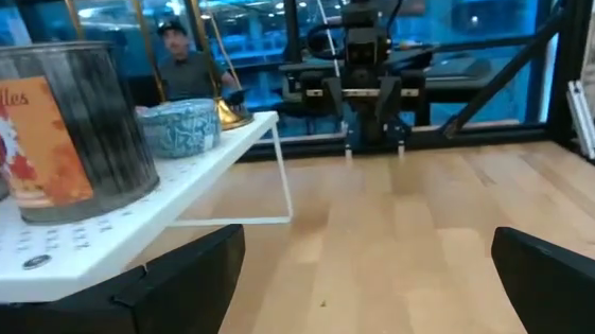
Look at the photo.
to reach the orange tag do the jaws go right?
no

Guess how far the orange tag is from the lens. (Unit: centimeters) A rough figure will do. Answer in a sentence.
The orange tag sits about 18 cm away.

